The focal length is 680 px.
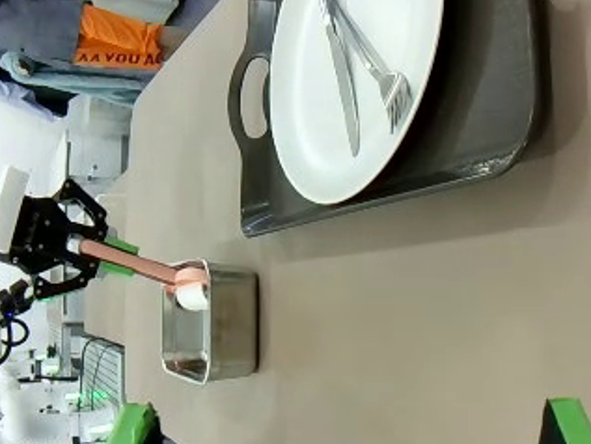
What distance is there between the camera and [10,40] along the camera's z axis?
3037 millimetres

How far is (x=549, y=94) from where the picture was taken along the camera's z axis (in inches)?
13.30

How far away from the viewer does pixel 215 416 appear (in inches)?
30.52

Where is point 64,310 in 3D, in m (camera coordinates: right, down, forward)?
(-1.653, 0.616, 4.597)

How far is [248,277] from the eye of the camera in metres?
0.67

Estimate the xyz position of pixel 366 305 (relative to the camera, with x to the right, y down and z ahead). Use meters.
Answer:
(0.051, 0.061, 0.490)

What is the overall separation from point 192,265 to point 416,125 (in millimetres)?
335

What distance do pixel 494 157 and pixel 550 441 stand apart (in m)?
0.26

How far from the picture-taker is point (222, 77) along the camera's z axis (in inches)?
32.43

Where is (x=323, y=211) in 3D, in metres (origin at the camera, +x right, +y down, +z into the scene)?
(0.021, -0.008, 0.519)

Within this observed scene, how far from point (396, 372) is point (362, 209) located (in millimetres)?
118

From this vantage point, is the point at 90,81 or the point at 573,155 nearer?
the point at 573,155

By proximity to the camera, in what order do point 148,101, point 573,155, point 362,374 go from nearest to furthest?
point 573,155, point 362,374, point 148,101

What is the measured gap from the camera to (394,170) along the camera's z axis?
1.521 ft

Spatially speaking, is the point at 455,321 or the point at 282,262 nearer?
the point at 455,321

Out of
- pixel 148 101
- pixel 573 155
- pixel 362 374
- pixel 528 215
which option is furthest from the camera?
pixel 148 101

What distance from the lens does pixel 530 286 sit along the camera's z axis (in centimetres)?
34.3

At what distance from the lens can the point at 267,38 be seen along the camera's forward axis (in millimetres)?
659

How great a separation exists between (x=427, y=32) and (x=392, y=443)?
0.905 feet

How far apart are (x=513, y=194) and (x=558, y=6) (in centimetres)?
10.8

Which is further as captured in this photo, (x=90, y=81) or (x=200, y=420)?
(x=90, y=81)

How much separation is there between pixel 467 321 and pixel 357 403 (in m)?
0.14

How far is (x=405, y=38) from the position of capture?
1.436 feet
